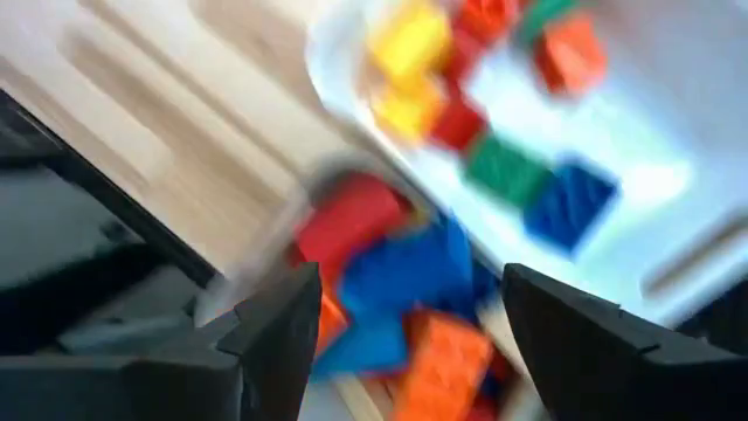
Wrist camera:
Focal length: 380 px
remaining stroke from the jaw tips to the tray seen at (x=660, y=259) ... 2.9 inches
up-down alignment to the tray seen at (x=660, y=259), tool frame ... down: 1.3 inches
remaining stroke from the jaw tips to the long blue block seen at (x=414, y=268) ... 2.6 inches
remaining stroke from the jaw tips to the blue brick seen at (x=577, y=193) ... 4.3 inches
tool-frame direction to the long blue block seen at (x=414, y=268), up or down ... down
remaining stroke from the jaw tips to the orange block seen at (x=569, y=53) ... 4.5 inches
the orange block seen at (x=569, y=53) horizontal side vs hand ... right
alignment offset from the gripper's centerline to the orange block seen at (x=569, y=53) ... right: 3.4 inches; up: 2.6 inches
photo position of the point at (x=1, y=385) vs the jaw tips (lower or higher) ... lower
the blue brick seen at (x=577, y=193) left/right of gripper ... right
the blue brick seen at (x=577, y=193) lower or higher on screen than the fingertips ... higher
